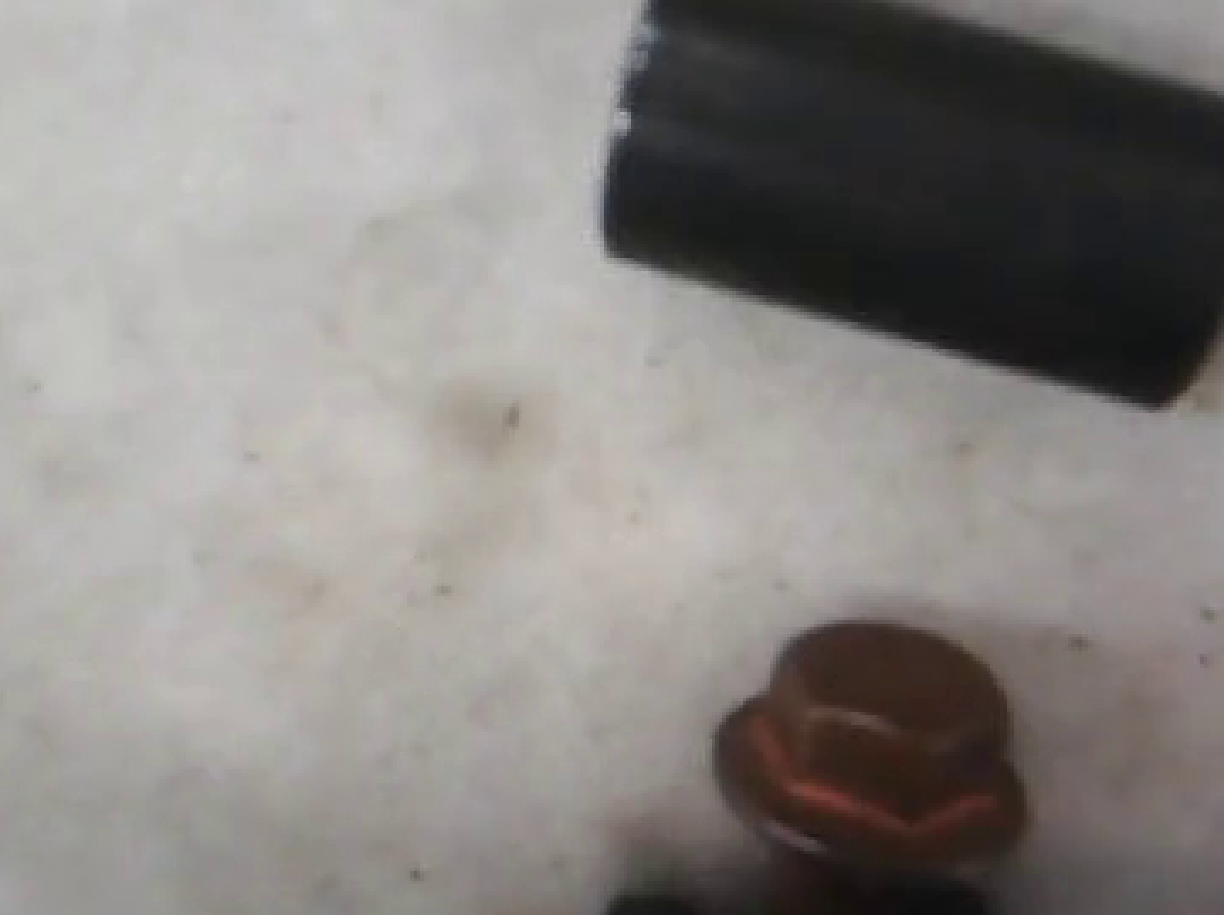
(1) need width of the rusty bolt
Tell me briefly.
Solution: About 2 centimeters.
(2) Using depth, how far is the loose black sleeve at (934, 167) from the rusty bolt at (866, 743)? Tell me briefly.
Solution: Around 4 centimeters.
(3) Report the depth value at the loose black sleeve. Answer in a sentence.
Solution: Its depth is about 9 centimeters.
